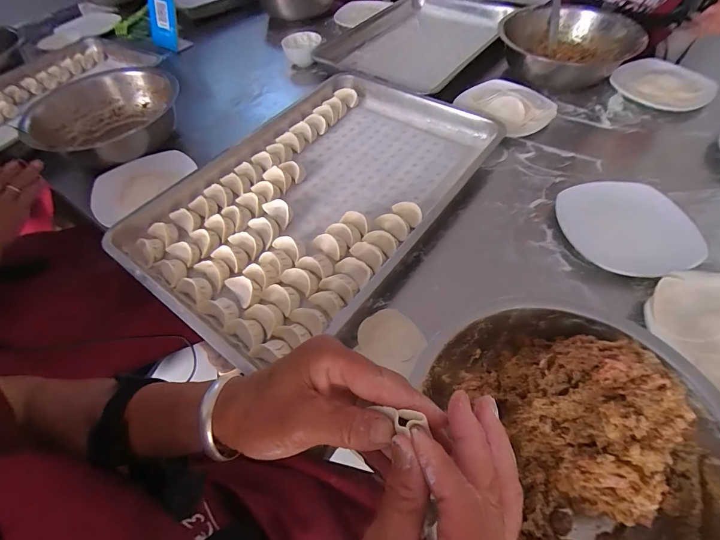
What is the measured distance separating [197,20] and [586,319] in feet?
4.793

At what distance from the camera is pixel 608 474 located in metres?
0.283

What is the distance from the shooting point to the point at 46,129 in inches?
25.10

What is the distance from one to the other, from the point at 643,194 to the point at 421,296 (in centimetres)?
35.8

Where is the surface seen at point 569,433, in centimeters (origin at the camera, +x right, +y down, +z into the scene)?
(19.3, 15.1, 31.7)

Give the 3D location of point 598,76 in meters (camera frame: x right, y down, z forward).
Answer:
(0.492, -0.400, 0.712)

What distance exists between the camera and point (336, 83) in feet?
2.518

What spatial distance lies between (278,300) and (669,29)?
1.221 metres

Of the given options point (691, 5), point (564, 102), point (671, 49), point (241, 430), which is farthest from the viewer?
point (671, 49)

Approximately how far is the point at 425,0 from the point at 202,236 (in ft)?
3.166

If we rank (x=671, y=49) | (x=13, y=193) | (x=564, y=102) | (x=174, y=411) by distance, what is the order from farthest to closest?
(x=671, y=49)
(x=564, y=102)
(x=13, y=193)
(x=174, y=411)

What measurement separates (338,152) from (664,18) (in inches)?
37.37

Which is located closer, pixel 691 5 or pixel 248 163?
pixel 248 163

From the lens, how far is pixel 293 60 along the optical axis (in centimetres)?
90.4

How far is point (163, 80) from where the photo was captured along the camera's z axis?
786 mm

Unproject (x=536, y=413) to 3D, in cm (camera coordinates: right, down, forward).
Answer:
(16.2, 13.2, 31.7)

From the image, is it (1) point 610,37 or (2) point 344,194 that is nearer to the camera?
(2) point 344,194

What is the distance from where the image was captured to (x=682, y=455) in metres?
0.323

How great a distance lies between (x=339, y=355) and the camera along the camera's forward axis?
211 mm

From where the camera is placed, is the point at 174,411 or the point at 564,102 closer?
the point at 174,411

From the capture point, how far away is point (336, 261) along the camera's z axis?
0.507 m

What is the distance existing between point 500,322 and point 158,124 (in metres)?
0.726

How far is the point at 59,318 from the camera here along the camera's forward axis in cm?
72.3
